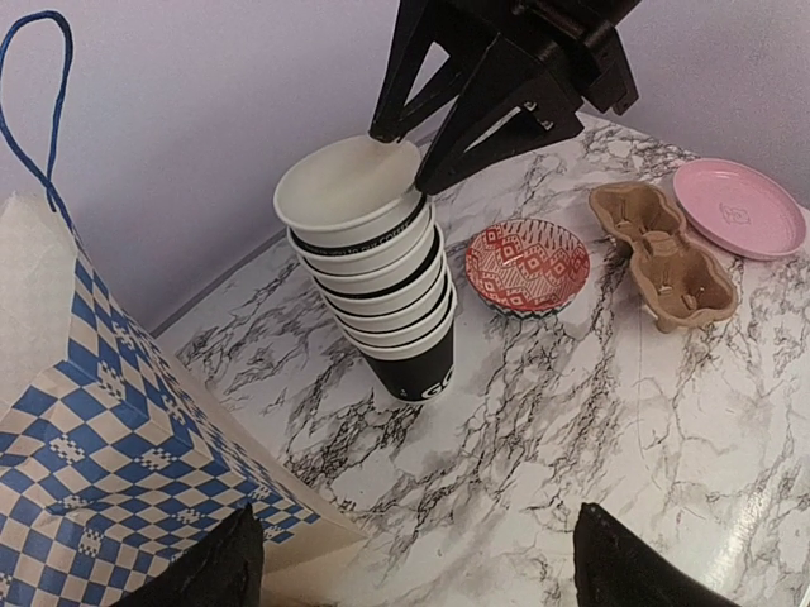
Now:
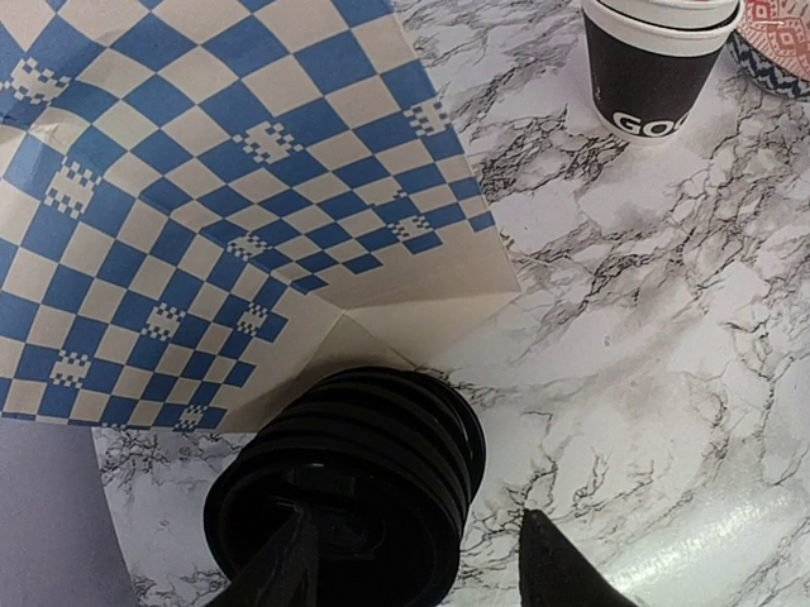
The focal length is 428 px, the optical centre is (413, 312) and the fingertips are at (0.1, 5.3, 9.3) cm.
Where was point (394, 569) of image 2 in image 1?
out of view
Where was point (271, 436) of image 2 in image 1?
out of view
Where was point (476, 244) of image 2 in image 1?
[316, 528]
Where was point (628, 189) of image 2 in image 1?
[428, 441]
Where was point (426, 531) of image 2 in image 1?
out of view
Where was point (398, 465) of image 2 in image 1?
out of view
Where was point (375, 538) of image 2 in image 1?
out of view
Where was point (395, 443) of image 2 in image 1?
out of view
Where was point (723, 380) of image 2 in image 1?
[537, 546]
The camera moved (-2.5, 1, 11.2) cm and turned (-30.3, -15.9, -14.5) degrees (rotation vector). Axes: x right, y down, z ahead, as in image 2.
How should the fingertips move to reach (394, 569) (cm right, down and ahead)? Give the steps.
In image 1: out of view, so can't triangulate
Depth by eye ≈ 14.2 cm
Right of the camera ≈ -0.7 cm
Down from the camera ≈ 9.8 cm
Offset = (right, down, depth) − fingertips = (-0.7, 9.8, 14.2) − (0.1, 5.3, 9.3) = (-0.8, 4.5, 4.9) cm
Between the fingers? no
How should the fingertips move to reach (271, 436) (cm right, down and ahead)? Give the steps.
In image 1: out of view, so can't triangulate
Depth by eye ≈ 12.9 cm
Right of the camera ≈ -4.6 cm
Down from the camera ≈ 4.0 cm
Offset = (right, down, depth) − fingertips = (-4.6, 4.0, 12.9) − (0.1, 5.3, 9.3) = (-4.7, -1.3, 3.6) cm
Between the fingers? no
